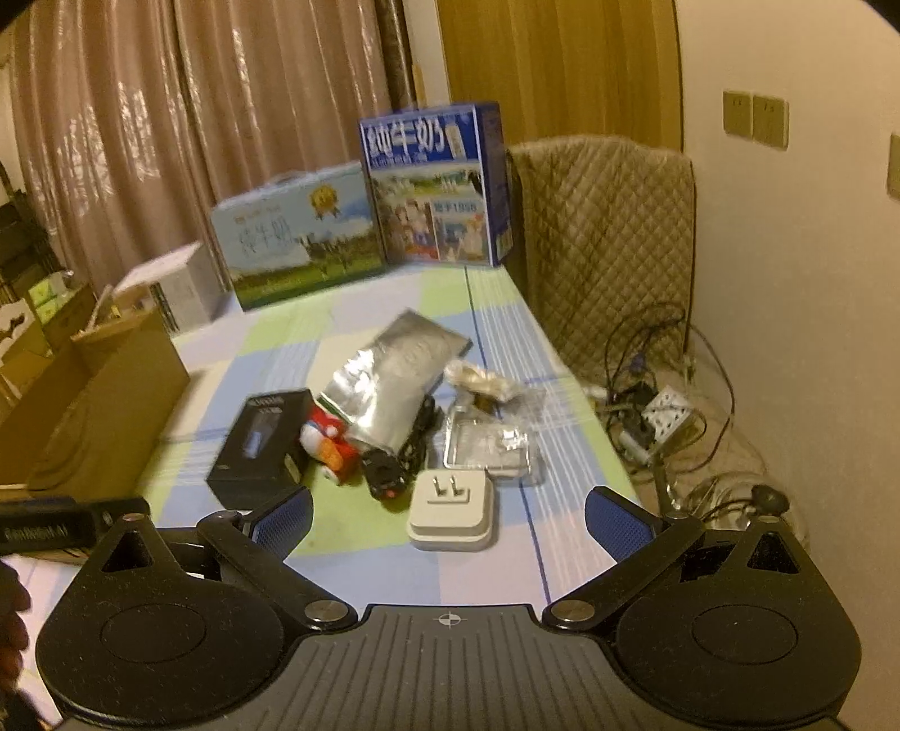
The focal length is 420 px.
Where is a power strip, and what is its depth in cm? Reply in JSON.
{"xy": [658, 416], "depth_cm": 70.8}
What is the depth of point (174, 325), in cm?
66.4
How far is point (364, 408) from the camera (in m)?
0.409
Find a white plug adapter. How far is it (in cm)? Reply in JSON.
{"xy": [453, 509], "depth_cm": 30.2}
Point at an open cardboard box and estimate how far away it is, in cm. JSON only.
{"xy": [102, 416], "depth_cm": 34.6}
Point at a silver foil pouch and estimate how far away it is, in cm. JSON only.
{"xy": [394, 377], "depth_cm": 42.7}
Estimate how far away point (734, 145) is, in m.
0.551
